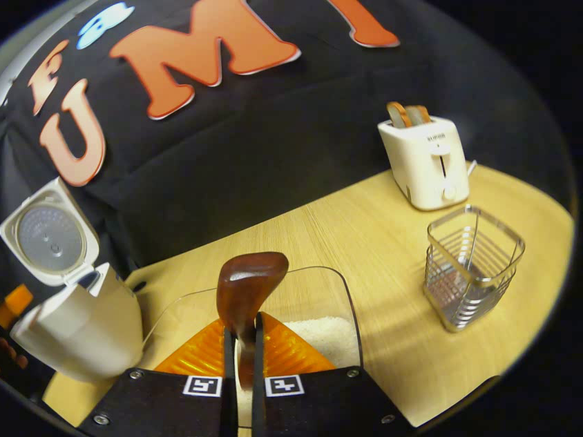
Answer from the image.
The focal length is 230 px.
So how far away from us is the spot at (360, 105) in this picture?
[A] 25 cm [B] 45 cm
B
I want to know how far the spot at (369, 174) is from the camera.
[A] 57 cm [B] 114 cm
A
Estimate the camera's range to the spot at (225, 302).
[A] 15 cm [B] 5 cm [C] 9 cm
C
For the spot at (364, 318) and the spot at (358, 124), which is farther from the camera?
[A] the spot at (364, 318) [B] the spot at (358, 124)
B
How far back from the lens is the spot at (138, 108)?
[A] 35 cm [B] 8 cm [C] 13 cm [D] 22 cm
A
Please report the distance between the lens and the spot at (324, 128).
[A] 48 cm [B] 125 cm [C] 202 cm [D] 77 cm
A
